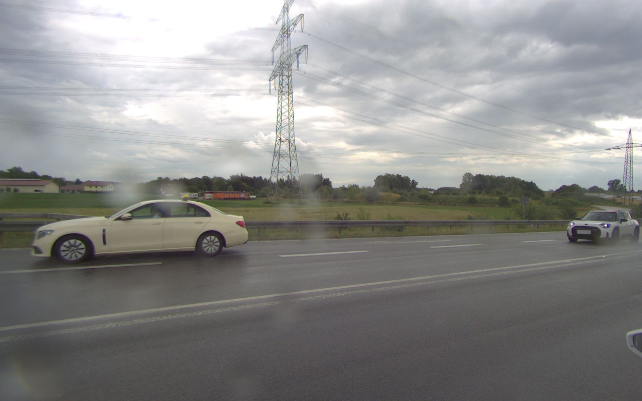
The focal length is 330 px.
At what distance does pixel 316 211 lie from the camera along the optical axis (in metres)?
51.7

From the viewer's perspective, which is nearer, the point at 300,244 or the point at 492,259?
the point at 492,259

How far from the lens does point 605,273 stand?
7402 millimetres

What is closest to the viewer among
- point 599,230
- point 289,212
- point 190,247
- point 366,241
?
point 190,247

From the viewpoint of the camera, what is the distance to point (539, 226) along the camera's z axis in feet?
78.8

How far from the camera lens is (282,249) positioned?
9.71 m

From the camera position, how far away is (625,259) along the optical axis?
9534 millimetres

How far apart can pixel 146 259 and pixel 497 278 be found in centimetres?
786

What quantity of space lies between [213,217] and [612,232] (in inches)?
688

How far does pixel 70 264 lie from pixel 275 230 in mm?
4778

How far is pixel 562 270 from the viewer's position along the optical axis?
7.62m

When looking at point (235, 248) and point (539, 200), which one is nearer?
point (235, 248)

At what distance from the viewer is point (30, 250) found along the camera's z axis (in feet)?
27.4

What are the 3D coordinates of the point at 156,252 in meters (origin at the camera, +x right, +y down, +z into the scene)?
(-4.20, 1.20, 8.28)

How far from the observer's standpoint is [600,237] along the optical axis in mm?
15481

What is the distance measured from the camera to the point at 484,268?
7.58 metres

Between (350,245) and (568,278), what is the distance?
5.92 metres

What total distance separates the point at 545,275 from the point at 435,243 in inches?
200

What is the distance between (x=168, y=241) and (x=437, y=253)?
743 cm

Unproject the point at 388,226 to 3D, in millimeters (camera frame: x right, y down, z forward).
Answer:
(3454, 1175, 17387)

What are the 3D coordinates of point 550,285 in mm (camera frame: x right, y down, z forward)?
(4201, 1480, 6103)

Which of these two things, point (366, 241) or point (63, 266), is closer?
point (63, 266)

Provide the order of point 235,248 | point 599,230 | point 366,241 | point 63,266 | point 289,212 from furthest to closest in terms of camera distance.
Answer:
point 289,212 > point 599,230 > point 366,241 > point 235,248 > point 63,266
